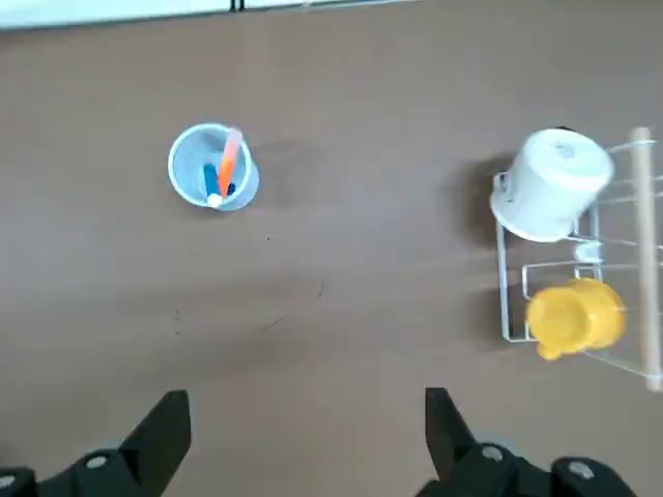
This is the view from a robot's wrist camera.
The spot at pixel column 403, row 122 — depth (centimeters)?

53.1 centimeters

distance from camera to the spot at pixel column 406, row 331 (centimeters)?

53.7 centimeters

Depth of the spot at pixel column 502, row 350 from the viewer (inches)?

21.3 inches

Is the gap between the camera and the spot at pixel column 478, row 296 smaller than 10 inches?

No

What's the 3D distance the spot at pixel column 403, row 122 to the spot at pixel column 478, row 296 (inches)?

10.0 inches

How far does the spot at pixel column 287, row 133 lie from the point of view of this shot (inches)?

20.8 inches

